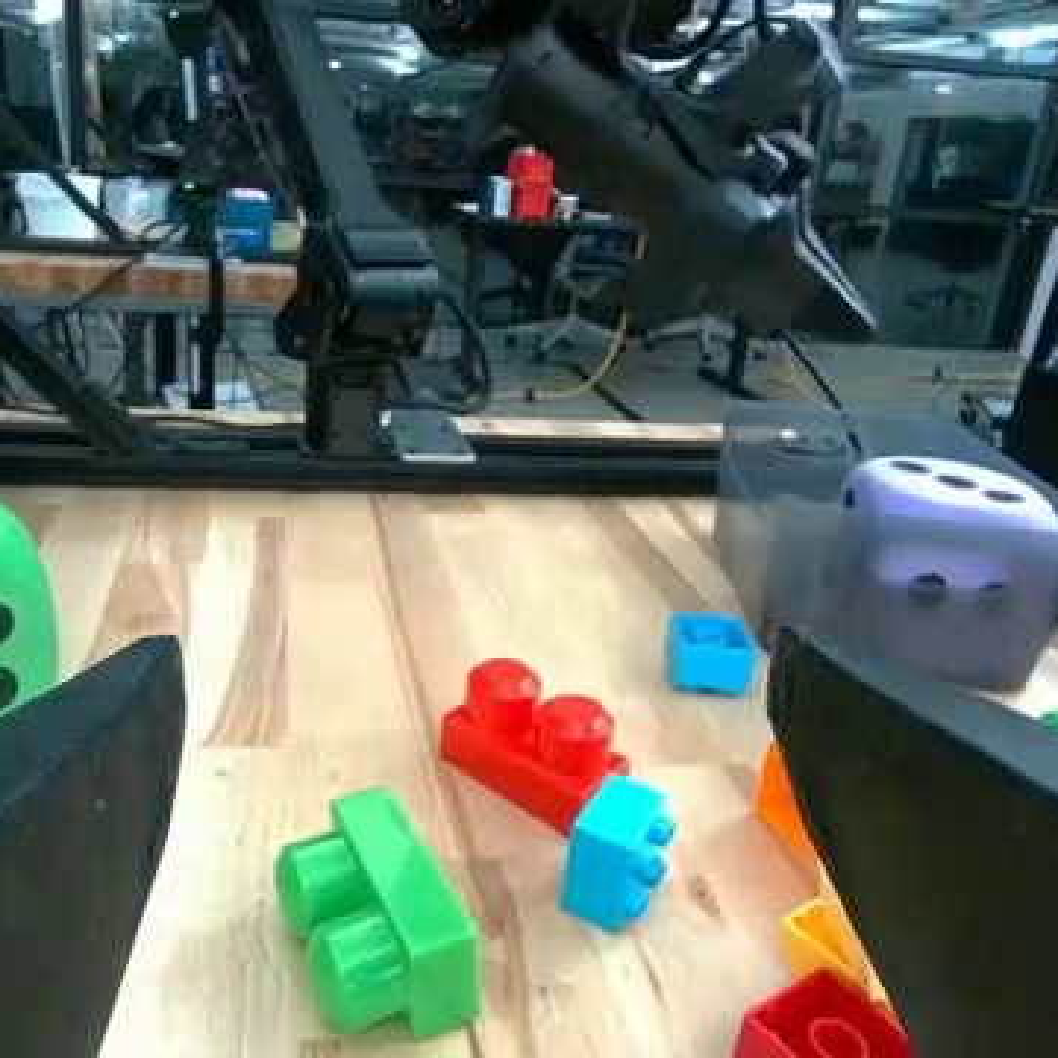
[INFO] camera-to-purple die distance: 16 inches
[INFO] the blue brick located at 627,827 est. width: 1 inch
